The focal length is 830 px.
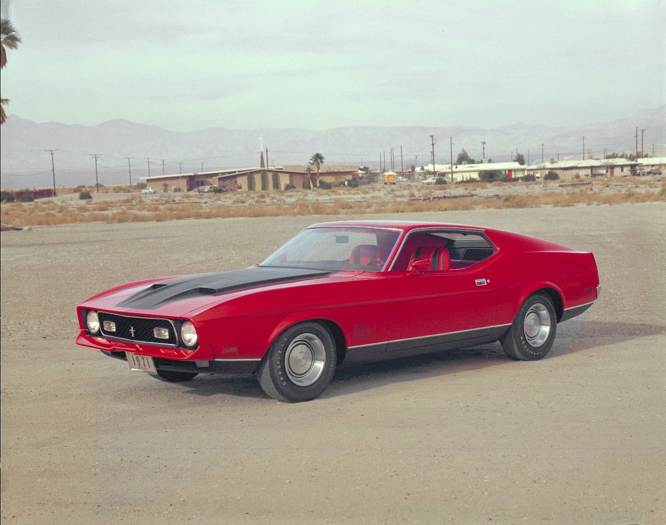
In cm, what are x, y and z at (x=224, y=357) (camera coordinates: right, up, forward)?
(-71, -62, 538)

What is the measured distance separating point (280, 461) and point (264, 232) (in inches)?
952

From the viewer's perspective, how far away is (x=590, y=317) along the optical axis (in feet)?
33.5

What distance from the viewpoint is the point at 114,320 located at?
579 centimetres

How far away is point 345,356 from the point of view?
5.96 m

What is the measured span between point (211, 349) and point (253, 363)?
1.12ft

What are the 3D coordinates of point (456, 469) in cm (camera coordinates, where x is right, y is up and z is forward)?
(64, -106, 424)

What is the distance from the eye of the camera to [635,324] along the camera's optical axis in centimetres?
943

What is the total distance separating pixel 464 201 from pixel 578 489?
152ft

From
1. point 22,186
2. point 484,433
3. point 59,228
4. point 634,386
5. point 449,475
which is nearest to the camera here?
point 22,186

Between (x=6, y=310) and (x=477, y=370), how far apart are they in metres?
7.61

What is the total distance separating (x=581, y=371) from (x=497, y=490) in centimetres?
319

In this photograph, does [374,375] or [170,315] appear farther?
[374,375]

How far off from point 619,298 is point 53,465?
9.08m

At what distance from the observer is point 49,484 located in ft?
13.6

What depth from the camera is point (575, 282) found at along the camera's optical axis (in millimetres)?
7629

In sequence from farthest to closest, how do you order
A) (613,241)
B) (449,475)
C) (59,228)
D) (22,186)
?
(59,228), (613,241), (449,475), (22,186)

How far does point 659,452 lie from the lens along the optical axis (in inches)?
179

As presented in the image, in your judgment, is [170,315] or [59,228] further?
[59,228]

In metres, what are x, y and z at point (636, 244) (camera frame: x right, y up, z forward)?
(7.41, 0.43, 20.14)

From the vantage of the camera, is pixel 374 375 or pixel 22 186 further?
pixel 374 375

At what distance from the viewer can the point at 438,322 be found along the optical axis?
6434 millimetres

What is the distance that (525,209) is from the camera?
39.9m
